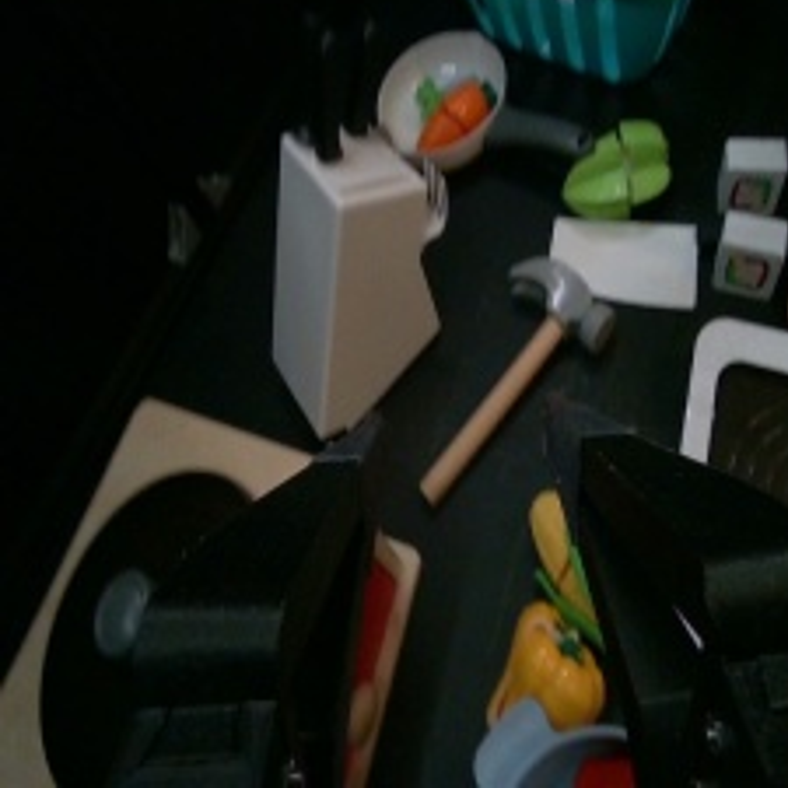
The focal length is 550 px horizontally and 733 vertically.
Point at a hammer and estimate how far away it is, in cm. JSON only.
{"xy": [569, 299], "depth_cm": 35.5}
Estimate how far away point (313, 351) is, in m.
0.344
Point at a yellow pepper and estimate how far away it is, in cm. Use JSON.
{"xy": [548, 663], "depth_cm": 25.9}
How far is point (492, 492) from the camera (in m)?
0.340
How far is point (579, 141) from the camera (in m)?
0.388
